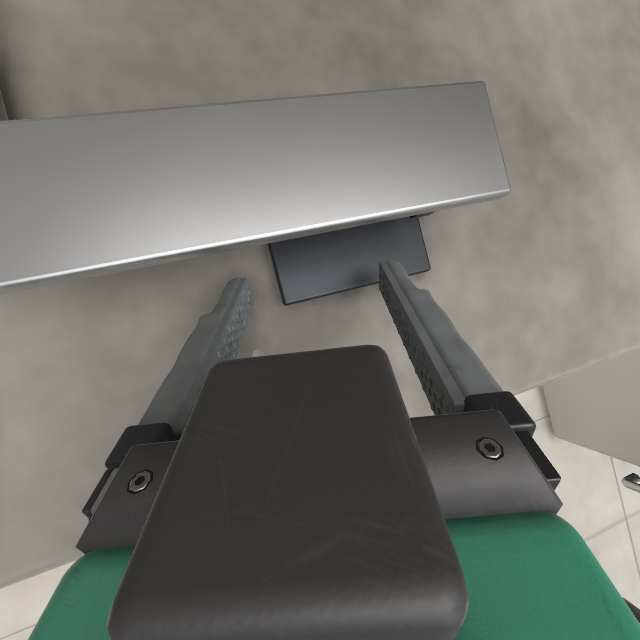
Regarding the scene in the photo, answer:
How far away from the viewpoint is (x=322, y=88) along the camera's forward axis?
191 mm

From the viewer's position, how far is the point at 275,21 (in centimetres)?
18.6

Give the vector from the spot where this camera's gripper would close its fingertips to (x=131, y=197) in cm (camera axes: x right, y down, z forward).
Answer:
(-5.7, -1.8, -7.3)

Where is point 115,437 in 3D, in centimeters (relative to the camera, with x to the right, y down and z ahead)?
(-10.9, 6.3, 15.8)

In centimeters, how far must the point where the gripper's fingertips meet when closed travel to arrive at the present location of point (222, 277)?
5.4

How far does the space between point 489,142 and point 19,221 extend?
6.76 inches

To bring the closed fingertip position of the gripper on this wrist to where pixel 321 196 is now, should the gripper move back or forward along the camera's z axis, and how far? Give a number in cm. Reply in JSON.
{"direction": "back", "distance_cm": 5.9}

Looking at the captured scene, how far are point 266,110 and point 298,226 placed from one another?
43 mm

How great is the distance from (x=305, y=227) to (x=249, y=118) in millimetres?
42

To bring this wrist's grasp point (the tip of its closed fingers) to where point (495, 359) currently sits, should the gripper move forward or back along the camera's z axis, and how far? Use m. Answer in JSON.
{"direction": "forward", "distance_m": 0.043}

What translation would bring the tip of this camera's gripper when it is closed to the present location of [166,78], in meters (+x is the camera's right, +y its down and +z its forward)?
(-0.085, -0.118, 0.003)

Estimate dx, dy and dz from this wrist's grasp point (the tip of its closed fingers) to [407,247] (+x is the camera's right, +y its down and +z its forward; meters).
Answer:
(0.060, -0.026, 0.023)

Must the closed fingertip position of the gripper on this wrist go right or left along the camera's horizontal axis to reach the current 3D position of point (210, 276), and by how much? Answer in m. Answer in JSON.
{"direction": "left", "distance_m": 0.060}

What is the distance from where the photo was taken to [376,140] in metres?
0.114

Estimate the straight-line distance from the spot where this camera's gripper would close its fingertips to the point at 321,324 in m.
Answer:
0.030

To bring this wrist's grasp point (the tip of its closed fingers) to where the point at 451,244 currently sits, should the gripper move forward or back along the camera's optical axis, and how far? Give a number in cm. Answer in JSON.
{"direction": "forward", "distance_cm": 3.9}

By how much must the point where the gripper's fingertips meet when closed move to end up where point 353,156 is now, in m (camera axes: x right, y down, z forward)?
(0.016, -0.041, -0.056)

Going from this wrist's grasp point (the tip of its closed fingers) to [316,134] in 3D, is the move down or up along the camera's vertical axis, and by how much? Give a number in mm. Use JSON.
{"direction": "up", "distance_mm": 47}

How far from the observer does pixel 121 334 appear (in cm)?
16.0

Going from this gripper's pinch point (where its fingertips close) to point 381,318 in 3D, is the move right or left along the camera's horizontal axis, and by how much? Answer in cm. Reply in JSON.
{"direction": "right", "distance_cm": 4.3}
